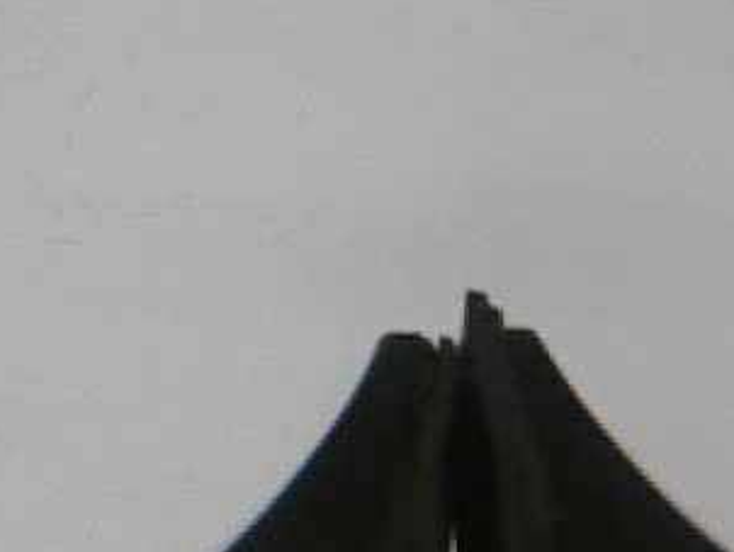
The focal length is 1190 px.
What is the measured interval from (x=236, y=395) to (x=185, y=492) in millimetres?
32

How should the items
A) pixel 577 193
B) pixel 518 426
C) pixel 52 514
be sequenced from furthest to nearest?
1. pixel 577 193
2. pixel 52 514
3. pixel 518 426

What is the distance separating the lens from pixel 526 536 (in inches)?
3.33

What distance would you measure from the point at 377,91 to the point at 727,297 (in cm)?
14.2

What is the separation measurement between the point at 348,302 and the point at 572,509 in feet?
0.950

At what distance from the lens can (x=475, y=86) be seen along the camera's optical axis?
0.428 m

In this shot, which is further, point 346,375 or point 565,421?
point 346,375

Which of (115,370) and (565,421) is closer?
(565,421)

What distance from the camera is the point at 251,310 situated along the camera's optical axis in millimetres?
373

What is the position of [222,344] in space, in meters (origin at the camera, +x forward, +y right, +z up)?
(0.367, -0.043, -0.020)

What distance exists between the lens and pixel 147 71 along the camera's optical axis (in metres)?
0.428

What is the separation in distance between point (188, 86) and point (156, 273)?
79mm

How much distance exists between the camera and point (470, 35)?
0.443m

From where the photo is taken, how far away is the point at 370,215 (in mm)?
395

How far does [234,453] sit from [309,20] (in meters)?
0.176

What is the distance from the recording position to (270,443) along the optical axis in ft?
1.145

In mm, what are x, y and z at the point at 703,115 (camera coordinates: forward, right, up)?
(423, 122, 58)

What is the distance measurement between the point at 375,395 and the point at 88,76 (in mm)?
339

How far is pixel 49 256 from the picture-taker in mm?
383

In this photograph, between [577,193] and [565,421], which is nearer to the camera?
[565,421]

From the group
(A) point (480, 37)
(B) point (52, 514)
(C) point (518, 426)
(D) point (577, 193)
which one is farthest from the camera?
(A) point (480, 37)

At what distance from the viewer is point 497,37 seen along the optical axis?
443 millimetres

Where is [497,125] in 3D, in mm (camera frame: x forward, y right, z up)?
(418, 46, 53)
